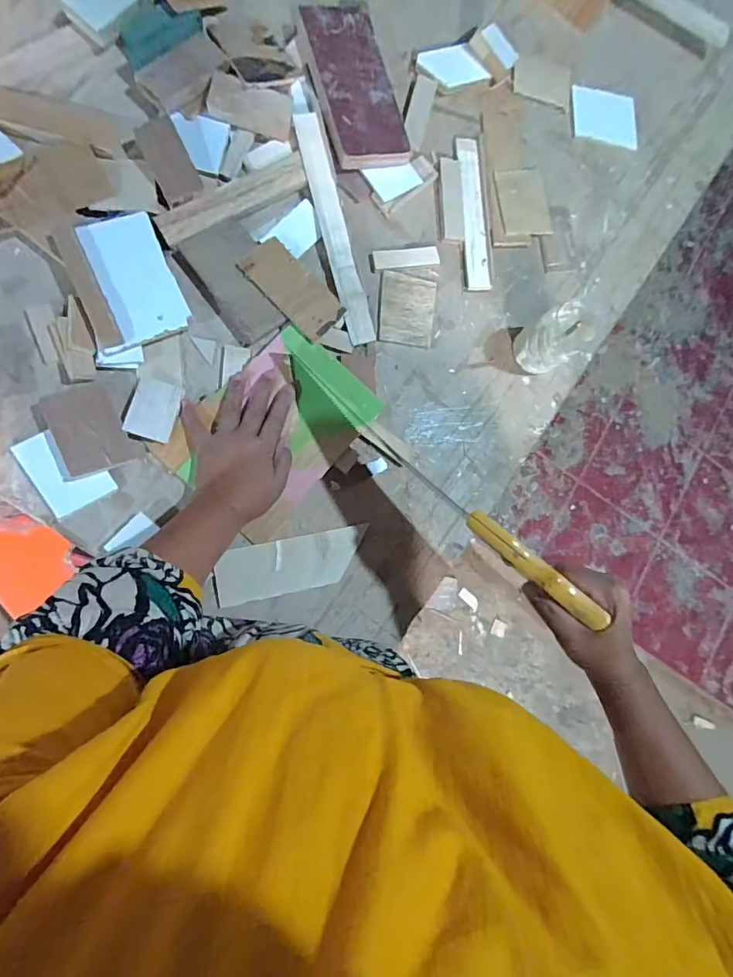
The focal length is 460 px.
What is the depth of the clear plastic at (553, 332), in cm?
57.4
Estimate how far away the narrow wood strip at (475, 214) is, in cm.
59.9
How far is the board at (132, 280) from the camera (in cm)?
49.2
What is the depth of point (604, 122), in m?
0.66
